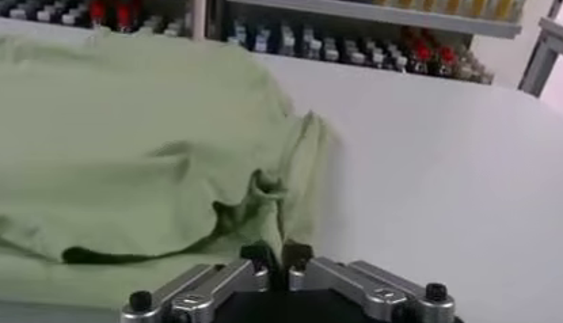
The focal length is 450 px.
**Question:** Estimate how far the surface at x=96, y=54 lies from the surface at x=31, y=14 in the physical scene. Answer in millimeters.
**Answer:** 1102

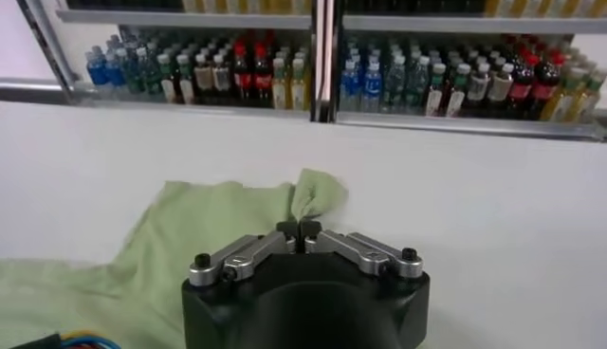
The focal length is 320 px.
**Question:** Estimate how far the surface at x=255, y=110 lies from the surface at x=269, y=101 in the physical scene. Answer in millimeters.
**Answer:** 69

